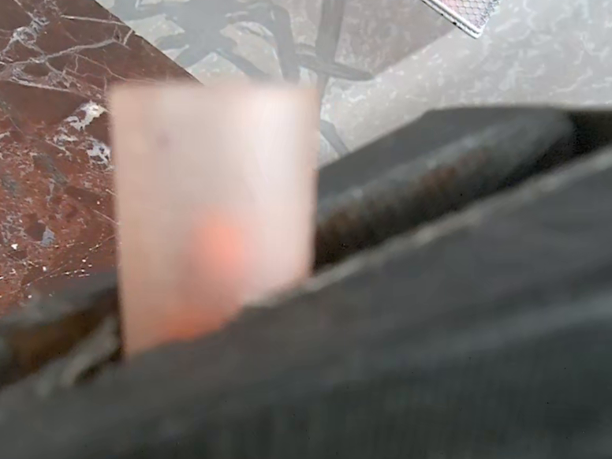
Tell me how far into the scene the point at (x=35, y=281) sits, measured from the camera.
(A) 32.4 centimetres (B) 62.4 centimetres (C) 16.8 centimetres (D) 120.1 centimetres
A
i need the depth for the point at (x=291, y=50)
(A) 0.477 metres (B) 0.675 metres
B
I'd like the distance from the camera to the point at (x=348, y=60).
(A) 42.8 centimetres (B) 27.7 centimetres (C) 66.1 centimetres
C
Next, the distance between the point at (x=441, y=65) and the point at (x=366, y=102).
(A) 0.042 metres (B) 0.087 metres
B
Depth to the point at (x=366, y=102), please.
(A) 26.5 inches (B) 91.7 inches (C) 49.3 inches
A
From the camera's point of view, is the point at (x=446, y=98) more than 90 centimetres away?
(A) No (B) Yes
A
